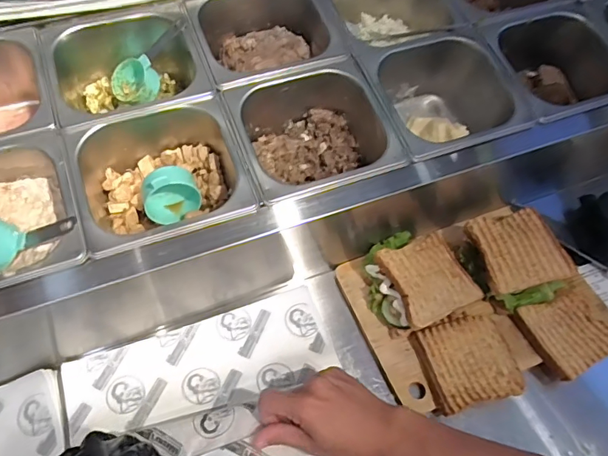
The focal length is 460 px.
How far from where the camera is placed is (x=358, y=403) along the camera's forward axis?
1.423 ft

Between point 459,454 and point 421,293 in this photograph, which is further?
point 421,293

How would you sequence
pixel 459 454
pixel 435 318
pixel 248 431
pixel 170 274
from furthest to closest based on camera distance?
pixel 170 274
pixel 435 318
pixel 248 431
pixel 459 454

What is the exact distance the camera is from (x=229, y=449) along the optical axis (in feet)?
1.437

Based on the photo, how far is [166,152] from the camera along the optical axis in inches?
21.82

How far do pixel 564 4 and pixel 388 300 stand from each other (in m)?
0.493

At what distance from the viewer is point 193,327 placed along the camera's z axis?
0.555 meters

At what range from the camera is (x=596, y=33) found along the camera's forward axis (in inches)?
25.16

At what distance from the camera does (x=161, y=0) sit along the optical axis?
595 millimetres

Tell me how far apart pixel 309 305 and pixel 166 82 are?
14.21 inches

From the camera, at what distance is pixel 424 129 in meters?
0.579

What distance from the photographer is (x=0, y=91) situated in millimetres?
588

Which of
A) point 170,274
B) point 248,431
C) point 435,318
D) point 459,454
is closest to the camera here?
point 459,454

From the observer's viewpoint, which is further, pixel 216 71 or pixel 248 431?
pixel 216 71

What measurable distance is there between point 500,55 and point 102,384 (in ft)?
2.060

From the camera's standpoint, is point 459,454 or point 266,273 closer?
point 459,454

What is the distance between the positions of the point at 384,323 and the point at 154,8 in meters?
0.489

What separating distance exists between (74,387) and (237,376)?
0.183 meters

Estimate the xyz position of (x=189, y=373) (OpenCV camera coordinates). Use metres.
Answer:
(-0.133, 0.167, 0.528)

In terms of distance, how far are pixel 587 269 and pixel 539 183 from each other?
0.611 feet

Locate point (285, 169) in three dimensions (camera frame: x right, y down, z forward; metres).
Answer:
(-0.024, -0.074, 0.581)

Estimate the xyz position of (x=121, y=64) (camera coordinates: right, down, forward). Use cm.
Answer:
(-24.0, -21.5, 59.5)

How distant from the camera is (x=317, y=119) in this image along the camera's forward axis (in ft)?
1.982
